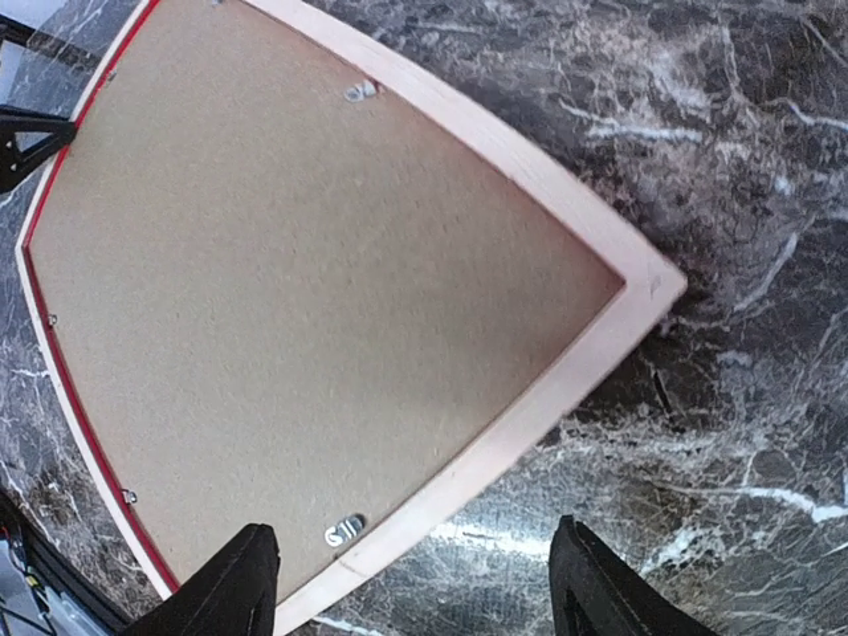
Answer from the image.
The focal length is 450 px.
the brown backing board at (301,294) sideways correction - Left 0.05 metres
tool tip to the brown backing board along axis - 0.12 metres
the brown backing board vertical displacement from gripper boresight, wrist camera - Up 0.01 metres
